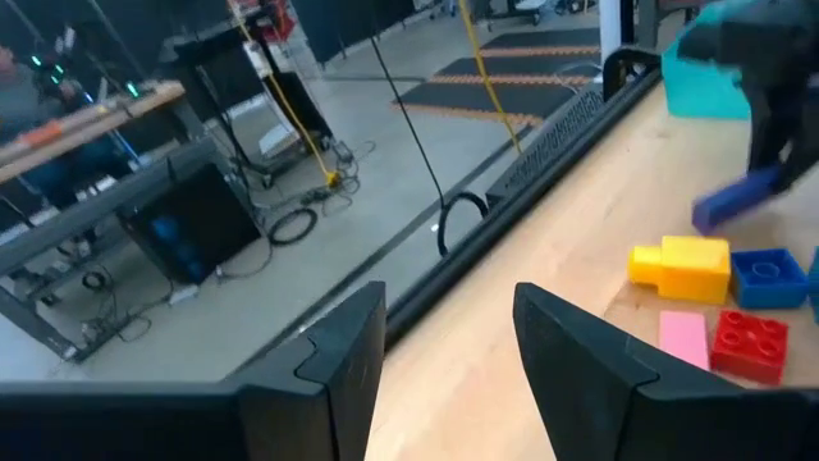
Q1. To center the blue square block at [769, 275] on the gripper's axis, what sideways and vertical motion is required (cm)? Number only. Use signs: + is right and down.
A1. [+21, +6]

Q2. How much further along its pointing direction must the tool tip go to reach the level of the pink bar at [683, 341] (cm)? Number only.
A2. 11

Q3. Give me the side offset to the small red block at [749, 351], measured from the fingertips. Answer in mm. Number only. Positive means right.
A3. +174

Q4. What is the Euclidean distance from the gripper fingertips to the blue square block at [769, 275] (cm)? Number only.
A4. 26

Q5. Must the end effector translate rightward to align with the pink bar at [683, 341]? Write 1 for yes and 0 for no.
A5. 1

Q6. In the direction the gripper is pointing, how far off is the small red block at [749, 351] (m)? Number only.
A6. 0.09

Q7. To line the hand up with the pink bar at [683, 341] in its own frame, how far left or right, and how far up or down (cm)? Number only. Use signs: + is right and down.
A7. [+15, +9]

